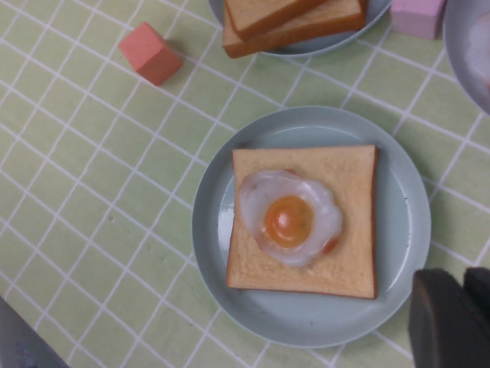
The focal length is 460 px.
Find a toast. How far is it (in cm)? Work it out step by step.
Location: (340, 274)
Endpoints: (301, 291), (302, 148)
Size in the image = √((302 - 301)² + (291 - 148)²) = 143 px
Actual size ≈ 11.0 cm
Depth = focal length · actual size / size in the image = 460 · 11.0 / 143 = 35.4 cm
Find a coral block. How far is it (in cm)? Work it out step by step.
Location: (154, 60)
Endpoints: (134, 69), (165, 41)
Size in the image = √((165 - 134)² + (69 - 41)²) = 42 px
Actual size ≈ 3.8 cm
Depth = focal length · actual size / size in the image = 460 · 3.8 / 42 = 41.6 cm
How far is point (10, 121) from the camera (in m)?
0.496
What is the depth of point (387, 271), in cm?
34.1
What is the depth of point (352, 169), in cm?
35.0
